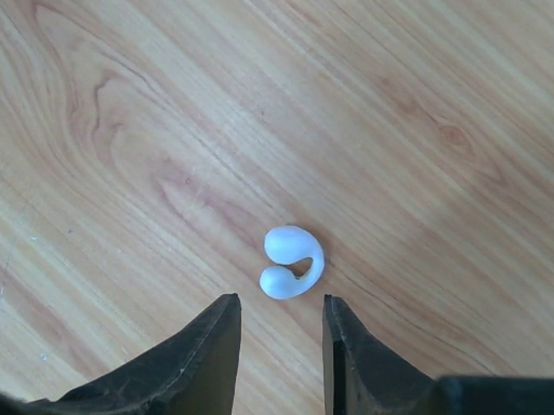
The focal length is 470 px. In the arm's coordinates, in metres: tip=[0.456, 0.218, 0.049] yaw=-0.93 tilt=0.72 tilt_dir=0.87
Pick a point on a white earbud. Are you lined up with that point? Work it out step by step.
White earbud: pixel (290, 244)
Going straight down, the gripper lands at: (292, 286)
Gap right in the image ≈ 0.001 m
Gap up in the image ≈ 0.016 m
Image right, in the arm's axes = (cos(yaw), sin(yaw)) = (cos(-0.93), sin(-0.93)) = (0.598, -0.802)
Image up, in the arm's axes = (-sin(yaw), cos(yaw)) = (0.802, 0.598)
Move = gap right * image right + gap up * image up = 0.001 * (0.598, -0.802) + 0.016 * (0.802, 0.598) = (0.013, 0.009) m
Goal = tip + move = (0.456, 0.218) + (0.013, 0.009) = (0.469, 0.227) m
Length of the move = sqrt(0.013^2 + 0.009^2) = 0.016 m
Lined up (within 0.02 m)? 0.016 < 0.02, so yes
